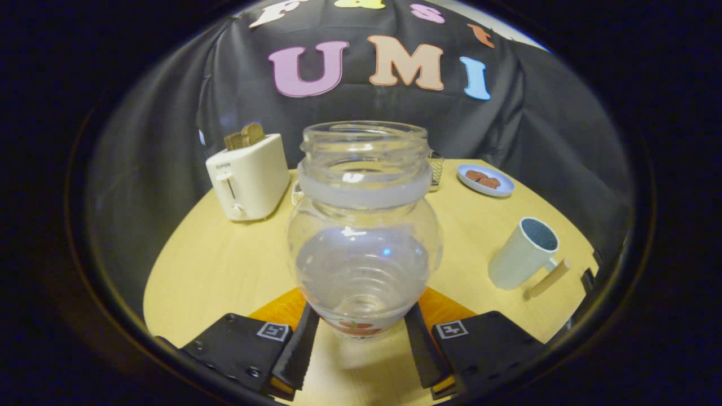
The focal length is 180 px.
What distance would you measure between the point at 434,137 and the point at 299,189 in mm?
625

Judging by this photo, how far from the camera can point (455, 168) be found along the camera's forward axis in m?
0.603

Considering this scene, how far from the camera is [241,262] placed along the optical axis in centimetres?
24.3

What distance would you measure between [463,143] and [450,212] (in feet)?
1.920

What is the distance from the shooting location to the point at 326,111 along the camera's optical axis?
56.7cm

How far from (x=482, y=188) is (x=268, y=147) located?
0.538 meters

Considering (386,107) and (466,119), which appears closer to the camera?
(386,107)

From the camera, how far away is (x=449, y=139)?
0.720 metres

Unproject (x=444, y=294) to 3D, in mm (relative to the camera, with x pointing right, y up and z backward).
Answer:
(110, -134, -217)

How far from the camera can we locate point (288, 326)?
6.9 cm

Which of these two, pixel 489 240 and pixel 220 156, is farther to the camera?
pixel 489 240

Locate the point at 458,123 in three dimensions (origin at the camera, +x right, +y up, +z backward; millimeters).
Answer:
(420, 451, -678)

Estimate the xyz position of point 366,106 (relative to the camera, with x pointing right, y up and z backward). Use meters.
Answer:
(0.004, 0.440, -0.582)

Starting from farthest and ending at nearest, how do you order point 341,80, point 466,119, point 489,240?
point 466,119
point 341,80
point 489,240

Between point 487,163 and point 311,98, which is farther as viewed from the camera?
point 487,163

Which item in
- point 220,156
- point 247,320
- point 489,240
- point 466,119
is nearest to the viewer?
point 247,320

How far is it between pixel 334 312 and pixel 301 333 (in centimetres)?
2.5

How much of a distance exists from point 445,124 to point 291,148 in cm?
65.1

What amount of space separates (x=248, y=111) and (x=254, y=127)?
33.5 cm

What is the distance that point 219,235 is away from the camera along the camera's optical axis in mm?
289

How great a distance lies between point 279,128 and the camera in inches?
22.17

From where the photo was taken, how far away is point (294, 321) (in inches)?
3.13

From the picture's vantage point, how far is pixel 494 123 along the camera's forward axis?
692 millimetres
